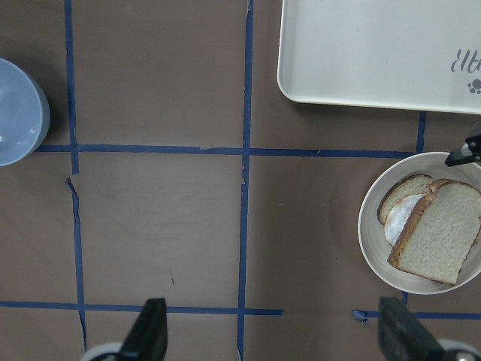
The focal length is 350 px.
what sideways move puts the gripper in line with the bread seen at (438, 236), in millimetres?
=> right: 241
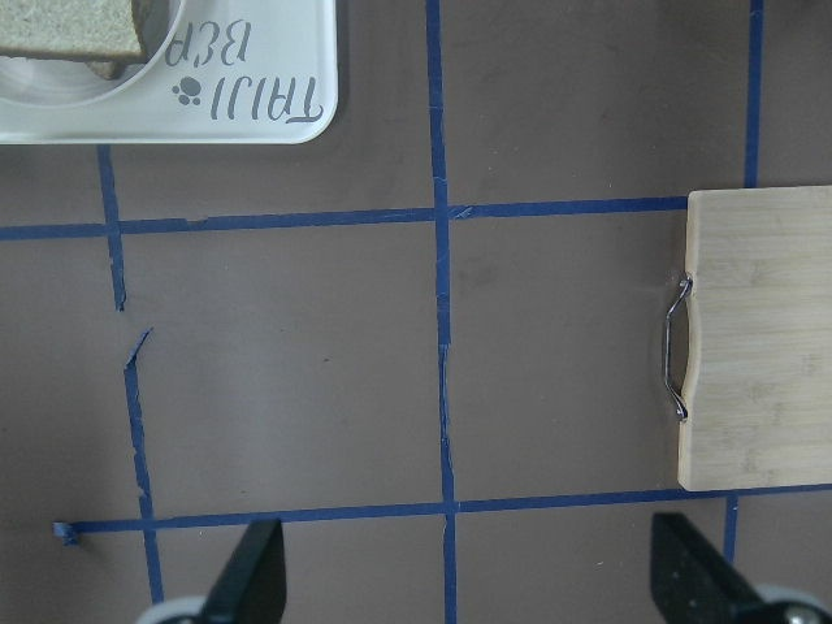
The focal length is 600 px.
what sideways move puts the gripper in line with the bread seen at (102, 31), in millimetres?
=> left: 216
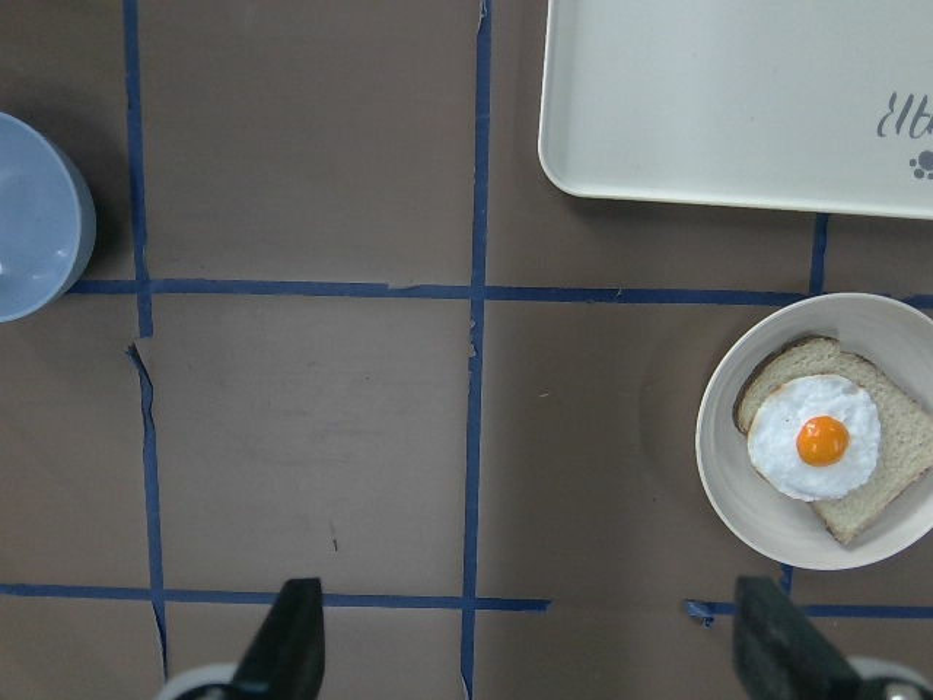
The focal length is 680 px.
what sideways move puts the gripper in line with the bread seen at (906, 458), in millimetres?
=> right: 293
